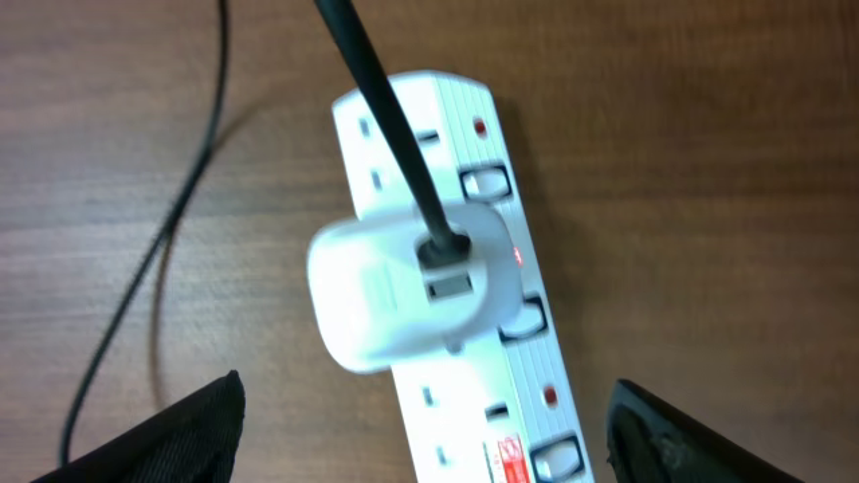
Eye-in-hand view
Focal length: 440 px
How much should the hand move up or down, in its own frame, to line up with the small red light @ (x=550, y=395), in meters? Down by 0.050 m.
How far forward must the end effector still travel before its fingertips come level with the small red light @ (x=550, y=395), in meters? 0.053 m.
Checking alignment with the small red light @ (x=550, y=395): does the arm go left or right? Right.
